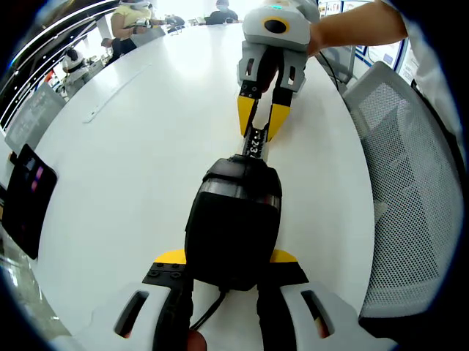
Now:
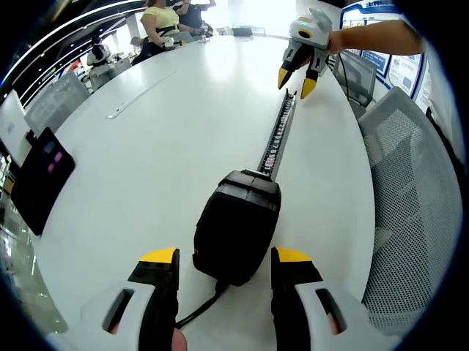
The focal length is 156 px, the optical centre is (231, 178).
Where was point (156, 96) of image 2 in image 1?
[131, 93]
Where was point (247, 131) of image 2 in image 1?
[229, 120]
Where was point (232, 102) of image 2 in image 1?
[210, 91]
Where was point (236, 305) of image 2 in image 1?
[243, 302]
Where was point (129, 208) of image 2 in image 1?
[116, 216]
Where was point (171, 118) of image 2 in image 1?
[148, 115]
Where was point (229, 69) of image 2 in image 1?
[204, 59]
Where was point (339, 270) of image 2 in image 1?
[340, 252]
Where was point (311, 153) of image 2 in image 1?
[298, 136]
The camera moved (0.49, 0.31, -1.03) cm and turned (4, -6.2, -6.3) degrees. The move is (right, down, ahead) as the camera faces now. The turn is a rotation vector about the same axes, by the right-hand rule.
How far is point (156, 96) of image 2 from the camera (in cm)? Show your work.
In image 1: (131, 93)
Lens distortion: too large to triangulate
Depth by eye ≈ 34.1 cm
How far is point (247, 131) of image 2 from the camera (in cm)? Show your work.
In image 1: (229, 120)
Lens distortion: small
Corrected for the turn = (229, 120) rotated by (-4, 6.2, 6.3) degrees = (251, 133)
Parallax in x = 251 − 247 = 4 px, too small to triangulate
Depth by eye ≈ 23.9 cm
